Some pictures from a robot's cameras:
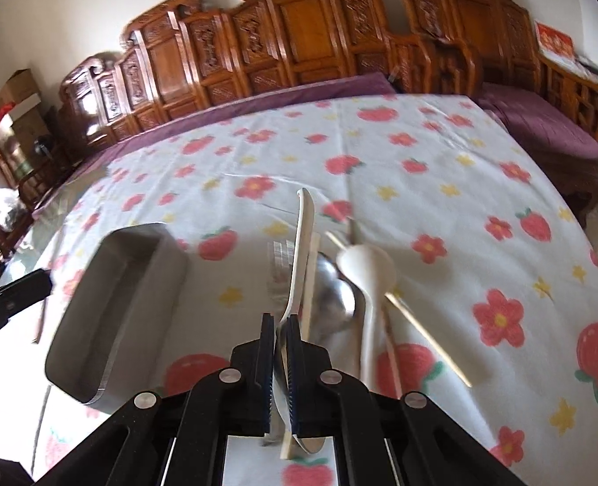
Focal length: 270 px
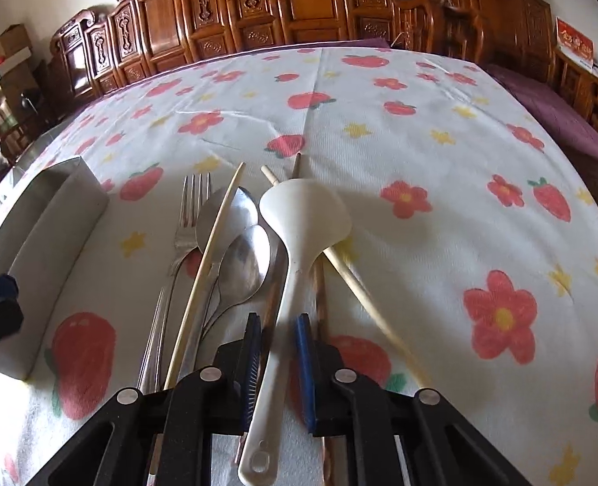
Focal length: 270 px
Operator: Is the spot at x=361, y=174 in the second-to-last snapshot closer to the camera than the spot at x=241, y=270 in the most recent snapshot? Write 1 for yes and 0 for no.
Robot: 0
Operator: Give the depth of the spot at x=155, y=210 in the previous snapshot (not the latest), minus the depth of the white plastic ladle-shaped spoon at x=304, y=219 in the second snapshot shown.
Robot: 259 mm
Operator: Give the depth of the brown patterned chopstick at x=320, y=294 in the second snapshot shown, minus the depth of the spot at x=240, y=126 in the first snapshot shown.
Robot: -418 mm
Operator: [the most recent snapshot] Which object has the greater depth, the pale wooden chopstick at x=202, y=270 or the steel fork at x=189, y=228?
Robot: the steel fork
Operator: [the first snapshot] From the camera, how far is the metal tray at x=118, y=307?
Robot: 272 mm
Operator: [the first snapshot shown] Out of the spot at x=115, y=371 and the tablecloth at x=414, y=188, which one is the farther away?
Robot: the tablecloth at x=414, y=188
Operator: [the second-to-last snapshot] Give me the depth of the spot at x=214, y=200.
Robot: 375 mm
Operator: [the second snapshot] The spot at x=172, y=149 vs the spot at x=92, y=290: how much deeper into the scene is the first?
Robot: 96 mm
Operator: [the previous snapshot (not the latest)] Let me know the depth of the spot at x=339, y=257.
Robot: 239 mm
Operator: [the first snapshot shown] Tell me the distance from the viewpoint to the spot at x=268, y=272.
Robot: 267 mm
